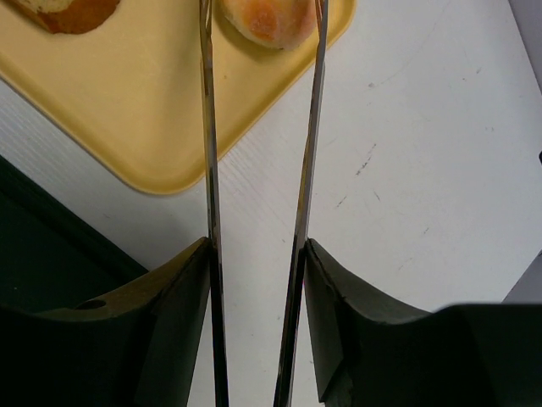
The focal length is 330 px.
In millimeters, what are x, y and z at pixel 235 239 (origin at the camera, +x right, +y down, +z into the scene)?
(-28, 24, 257)

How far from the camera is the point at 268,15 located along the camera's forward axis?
202mm

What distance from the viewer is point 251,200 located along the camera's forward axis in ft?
0.842

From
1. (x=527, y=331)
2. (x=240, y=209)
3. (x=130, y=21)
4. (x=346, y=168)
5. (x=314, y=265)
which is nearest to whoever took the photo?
(x=527, y=331)

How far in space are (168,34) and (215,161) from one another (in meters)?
0.086

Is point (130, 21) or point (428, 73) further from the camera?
point (428, 73)

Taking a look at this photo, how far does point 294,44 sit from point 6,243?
0.688 ft

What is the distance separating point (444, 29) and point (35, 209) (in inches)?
13.83

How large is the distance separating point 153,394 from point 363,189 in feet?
0.825

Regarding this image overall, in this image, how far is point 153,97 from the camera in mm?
215

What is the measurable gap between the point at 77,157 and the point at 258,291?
0.164m

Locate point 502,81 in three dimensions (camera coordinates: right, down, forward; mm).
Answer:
(240, -131, 340)

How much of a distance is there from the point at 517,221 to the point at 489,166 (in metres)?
0.093

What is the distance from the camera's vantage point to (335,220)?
0.952 feet

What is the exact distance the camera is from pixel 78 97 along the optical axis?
0.199 m

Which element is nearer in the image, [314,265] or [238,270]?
[314,265]

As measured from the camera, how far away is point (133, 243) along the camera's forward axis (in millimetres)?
228

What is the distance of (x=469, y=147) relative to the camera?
1.110 ft

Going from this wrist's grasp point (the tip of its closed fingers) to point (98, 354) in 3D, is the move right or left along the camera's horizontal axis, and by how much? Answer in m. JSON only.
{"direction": "left", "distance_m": 0.022}

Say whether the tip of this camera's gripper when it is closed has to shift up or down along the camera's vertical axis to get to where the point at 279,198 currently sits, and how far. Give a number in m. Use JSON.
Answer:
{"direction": "up", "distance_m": 0.024}

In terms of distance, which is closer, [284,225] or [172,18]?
[172,18]

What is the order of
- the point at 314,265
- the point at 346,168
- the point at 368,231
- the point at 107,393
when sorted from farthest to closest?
the point at 368,231 > the point at 346,168 > the point at 314,265 > the point at 107,393

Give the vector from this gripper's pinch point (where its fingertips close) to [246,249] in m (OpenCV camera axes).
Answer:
(-0.014, 0.016, 0.113)

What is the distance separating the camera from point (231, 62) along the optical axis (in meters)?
0.230

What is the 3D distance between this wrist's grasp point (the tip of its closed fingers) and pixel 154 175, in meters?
0.111

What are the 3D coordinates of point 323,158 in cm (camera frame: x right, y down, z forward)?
(4.3, -4.2, 27.4)

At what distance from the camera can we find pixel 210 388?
0.270 metres
